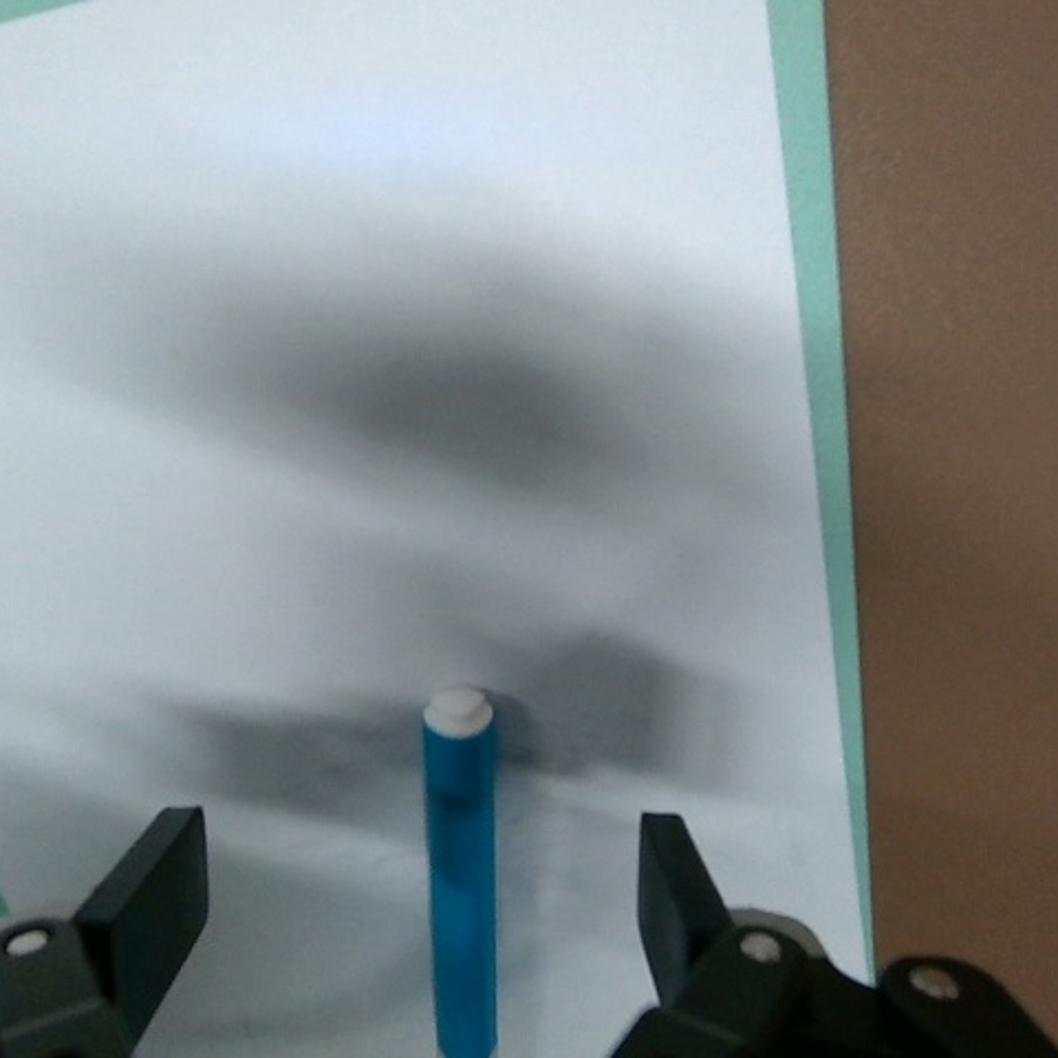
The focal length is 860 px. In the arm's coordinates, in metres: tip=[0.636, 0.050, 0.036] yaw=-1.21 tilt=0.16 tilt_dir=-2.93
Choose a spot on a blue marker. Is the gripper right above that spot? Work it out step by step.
Blue marker: at (461, 865)
Spot straight below the gripper: (438, 774)
Offset right in the image ≈ 0.005 m
Offset up in the image ≈ -0.024 m
Image right, in the arm's axes = (cos(yaw), sin(yaw)) = (cos(-1.21), sin(-1.21)) = (0.353, -0.936)
Image up, in the arm's axes = (-sin(yaw), cos(yaw)) = (0.936, 0.353)
Move = offset right × image right + offset up × image up = 0.005 × (0.353, -0.936) + (-0.024) × (0.936, 0.353) = (-0.021, -0.013) m
Goal = tip + move = (0.636, 0.050) + (-0.021, -0.013) = (0.615, 0.037) m
Distance to move = √((-0.021)² + (-0.013)²) = 0.025 m
Lined up (within 0.02 m)? 0.025 ≥ 0.02, so no
